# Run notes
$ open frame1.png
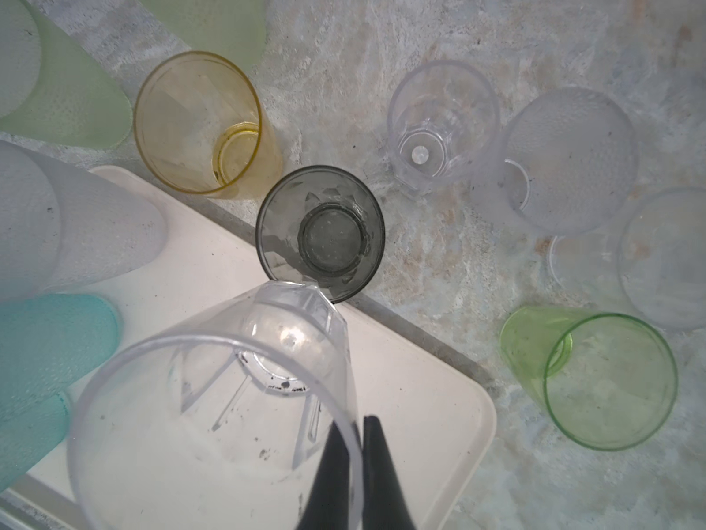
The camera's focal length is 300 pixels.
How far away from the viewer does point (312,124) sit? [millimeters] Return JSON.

{"answer_mm": 243}

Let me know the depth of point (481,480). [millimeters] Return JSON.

{"answer_mm": 251}

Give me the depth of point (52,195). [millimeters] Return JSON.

{"answer_mm": 149}

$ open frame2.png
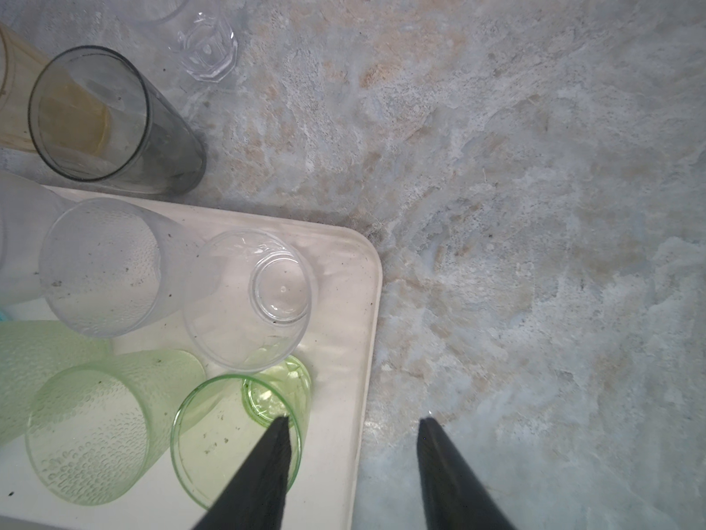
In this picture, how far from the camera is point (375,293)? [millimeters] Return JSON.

{"answer_mm": 233}

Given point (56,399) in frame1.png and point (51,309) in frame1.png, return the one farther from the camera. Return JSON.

{"answer": "point (56,399) in frame1.png"}

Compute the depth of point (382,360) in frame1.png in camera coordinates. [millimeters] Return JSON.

{"answer_mm": 246}

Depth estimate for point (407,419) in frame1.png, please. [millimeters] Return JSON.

{"answer_mm": 248}

